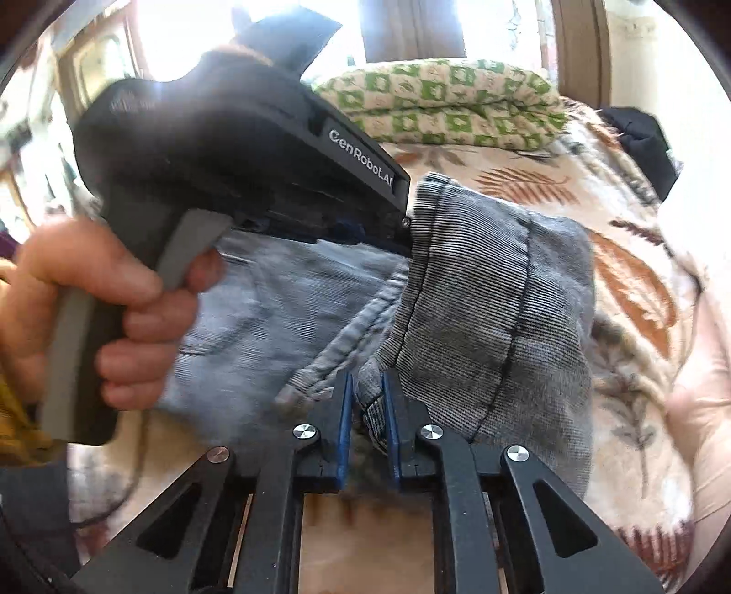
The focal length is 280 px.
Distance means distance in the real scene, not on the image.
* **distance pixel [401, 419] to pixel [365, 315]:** 0.10 metres
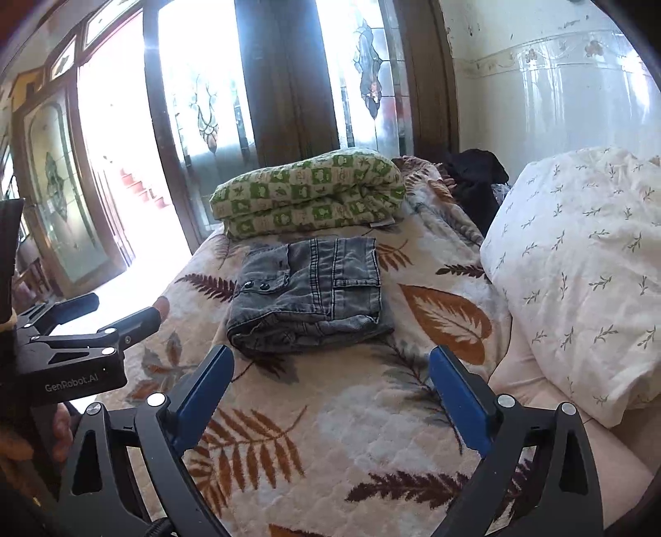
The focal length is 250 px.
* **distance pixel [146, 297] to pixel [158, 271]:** 0.31 metres
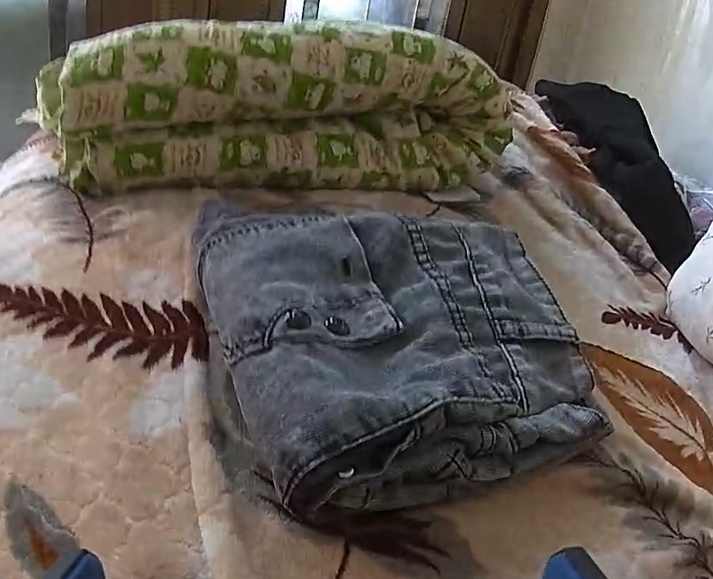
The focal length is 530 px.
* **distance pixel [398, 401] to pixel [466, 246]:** 0.16 metres
